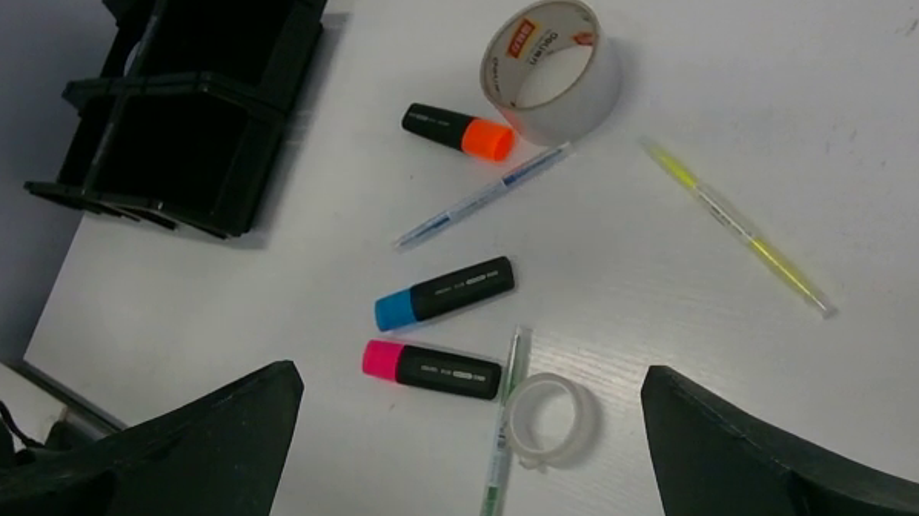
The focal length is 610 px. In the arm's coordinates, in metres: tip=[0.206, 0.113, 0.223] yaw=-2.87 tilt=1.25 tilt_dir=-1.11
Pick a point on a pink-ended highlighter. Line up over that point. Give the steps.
Pink-ended highlighter: pixel (434, 370)
Going straight down, the gripper lands at: (679, 448)
Error right in the picture ≈ -0.150 m
Error up in the picture ≈ 0.054 m
Picture right, in the arm's axes = (cos(yaw), sin(yaw)) = (cos(-2.87), sin(-2.87)) = (-0.963, -0.268)
Picture up, in the arm's axes = (-sin(yaw), cos(yaw)) = (0.268, -0.963)
Move = error right · picture right + error up · picture up = -0.150 · (-0.963, -0.268) + 0.054 · (0.268, -0.963) = (0.159, -0.012) m
New position = tip + move = (0.206, 0.113) + (0.159, -0.012) = (0.365, 0.101) m
Length of the move = √(0.159² + (-0.012)²) = 0.159 m
Already lined up (within 0.02 m)? 0.159 ≥ 0.02, so no
